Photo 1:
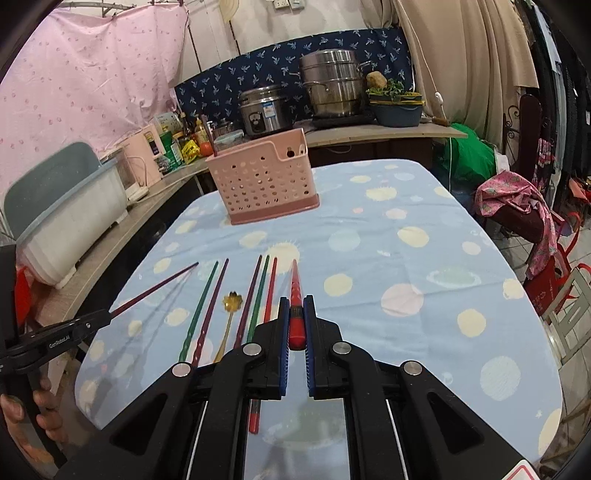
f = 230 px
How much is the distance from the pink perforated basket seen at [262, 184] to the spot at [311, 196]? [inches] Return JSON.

{"answer_in": 3.8}

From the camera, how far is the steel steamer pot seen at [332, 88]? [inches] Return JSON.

{"answer_in": 30.5}

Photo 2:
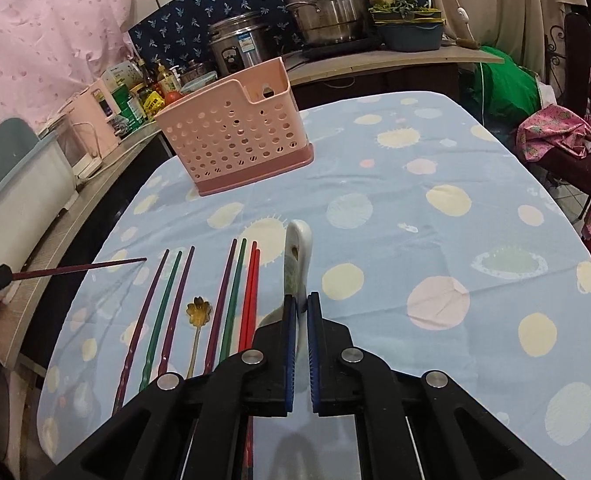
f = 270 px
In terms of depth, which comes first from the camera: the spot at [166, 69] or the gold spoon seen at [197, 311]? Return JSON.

{"answer": "gold spoon seen at [197, 311]"}

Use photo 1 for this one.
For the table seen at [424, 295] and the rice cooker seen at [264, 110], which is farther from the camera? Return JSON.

{"answer": "rice cooker"}

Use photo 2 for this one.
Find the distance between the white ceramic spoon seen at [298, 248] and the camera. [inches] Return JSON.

{"answer_in": 4.2}

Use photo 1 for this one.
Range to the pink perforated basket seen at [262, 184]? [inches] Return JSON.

{"answer_in": 15.8}

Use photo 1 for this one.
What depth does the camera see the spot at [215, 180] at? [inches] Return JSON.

{"answer_in": 16.0}

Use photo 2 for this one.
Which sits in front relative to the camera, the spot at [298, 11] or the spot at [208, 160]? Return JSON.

{"answer": "spot at [208, 160]"}

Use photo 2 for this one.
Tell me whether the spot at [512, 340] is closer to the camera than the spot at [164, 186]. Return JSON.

{"answer": true}

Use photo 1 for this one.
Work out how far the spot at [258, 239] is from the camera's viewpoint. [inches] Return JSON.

{"answer_in": 15.4}

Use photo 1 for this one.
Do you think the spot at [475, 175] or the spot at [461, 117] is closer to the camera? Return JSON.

{"answer": "spot at [475, 175]"}

